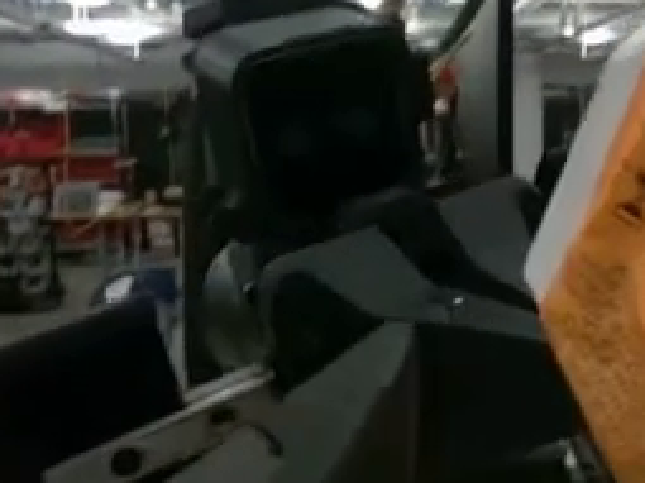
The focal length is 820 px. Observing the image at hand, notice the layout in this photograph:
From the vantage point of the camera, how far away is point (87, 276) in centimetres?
568.3

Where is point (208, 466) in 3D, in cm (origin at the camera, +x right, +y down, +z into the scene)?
(-0.9, 1.9, 7.2)

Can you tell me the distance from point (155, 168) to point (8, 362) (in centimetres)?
559.3

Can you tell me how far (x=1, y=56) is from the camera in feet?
18.201

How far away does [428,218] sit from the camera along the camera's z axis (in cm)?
19.4

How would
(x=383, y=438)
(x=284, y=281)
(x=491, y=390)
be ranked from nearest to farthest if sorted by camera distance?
(x=383, y=438)
(x=491, y=390)
(x=284, y=281)

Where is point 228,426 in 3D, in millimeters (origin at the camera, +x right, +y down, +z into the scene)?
(-19, 39, 183)

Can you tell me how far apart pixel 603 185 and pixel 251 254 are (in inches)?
5.51

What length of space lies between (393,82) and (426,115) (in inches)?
0.58

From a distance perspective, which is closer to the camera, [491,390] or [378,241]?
[491,390]

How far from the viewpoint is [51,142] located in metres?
5.601

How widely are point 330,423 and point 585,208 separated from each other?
38mm

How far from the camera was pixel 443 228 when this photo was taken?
0.627 ft

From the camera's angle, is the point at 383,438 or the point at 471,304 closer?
the point at 383,438

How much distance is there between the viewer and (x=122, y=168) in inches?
221.61

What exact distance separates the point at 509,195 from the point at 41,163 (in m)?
5.708

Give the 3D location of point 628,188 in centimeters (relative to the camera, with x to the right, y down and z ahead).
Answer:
(3.4, -0.6, 8.6)

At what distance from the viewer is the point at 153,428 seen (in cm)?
18.0

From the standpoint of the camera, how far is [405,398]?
0.310 ft

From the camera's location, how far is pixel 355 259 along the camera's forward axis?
179 millimetres

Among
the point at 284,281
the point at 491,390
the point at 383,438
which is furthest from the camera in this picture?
the point at 284,281

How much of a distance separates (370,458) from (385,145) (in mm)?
143
